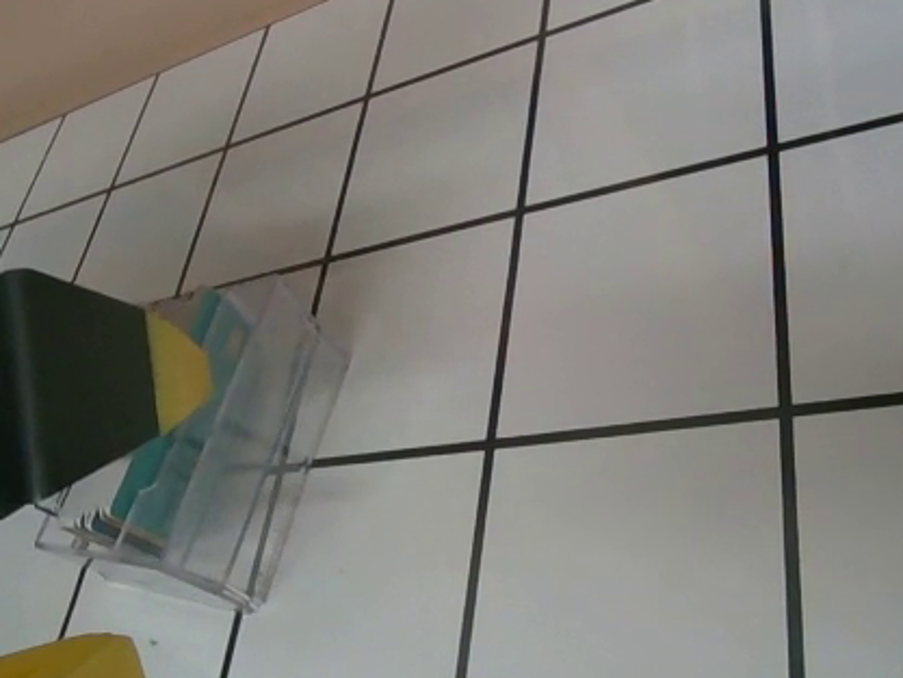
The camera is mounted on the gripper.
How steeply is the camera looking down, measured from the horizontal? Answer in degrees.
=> 45°
